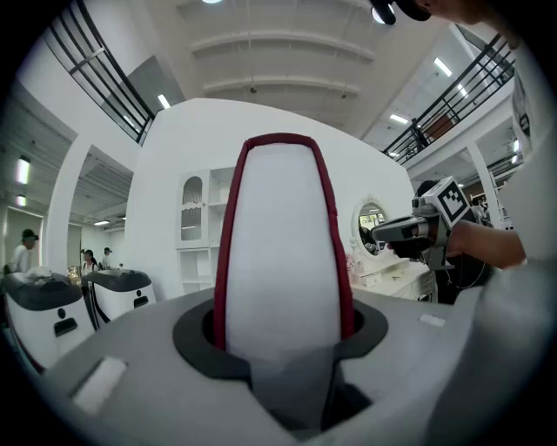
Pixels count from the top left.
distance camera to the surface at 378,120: 354.5cm
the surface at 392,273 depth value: 101.9cm
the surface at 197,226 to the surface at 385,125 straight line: 660.1cm
